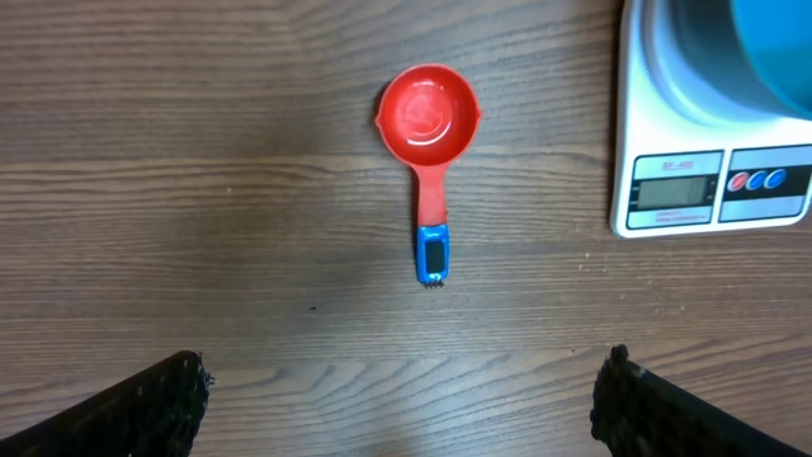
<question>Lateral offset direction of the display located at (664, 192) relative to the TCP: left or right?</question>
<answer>Going by the photo, right.</answer>
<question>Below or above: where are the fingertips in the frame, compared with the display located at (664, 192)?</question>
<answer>In the frame, the fingertips are below the display located at (664, 192).</answer>
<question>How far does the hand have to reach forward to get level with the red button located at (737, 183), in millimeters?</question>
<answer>Close to 214 mm.</answer>
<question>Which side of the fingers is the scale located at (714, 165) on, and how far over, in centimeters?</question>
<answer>Roughly 22.1 cm right for the scale located at (714, 165).</answer>
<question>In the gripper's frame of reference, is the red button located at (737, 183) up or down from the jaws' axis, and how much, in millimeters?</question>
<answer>The TCP, moving up or down in the end effector's frame to center on the red button located at (737, 183), needs to go 29 mm down.</answer>
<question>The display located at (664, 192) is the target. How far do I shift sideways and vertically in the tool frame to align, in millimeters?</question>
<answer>The alignment correction needed for the display located at (664, 192) in gripper coordinates is 186 mm right and 34 mm down.</answer>
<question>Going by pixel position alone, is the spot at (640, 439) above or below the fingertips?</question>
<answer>In the picture, the spot at (640, 439) is below the fingertips.</answer>
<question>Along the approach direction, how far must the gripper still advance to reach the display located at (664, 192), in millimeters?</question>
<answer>That'd be 208 mm.</answer>
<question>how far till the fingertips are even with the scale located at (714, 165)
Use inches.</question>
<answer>Around 8.4 in forward.</answer>
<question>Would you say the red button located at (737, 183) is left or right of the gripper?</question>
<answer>The answer is right.</answer>
